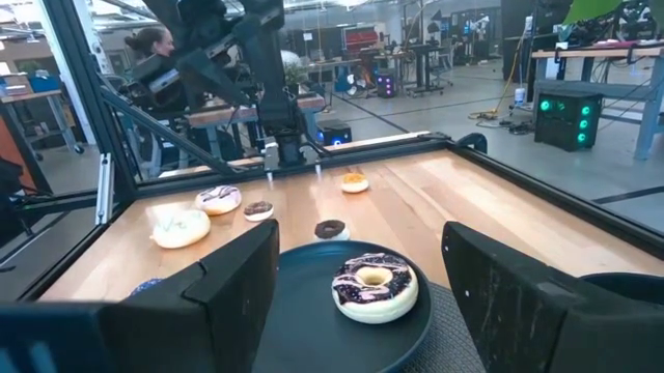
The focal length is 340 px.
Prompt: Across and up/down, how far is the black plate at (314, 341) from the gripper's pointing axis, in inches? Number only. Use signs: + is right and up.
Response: -1.0, -7.2

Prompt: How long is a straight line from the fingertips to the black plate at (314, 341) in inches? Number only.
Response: 9.2

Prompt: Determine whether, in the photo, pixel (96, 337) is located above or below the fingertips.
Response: below

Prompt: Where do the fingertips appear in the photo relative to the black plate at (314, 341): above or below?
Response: above

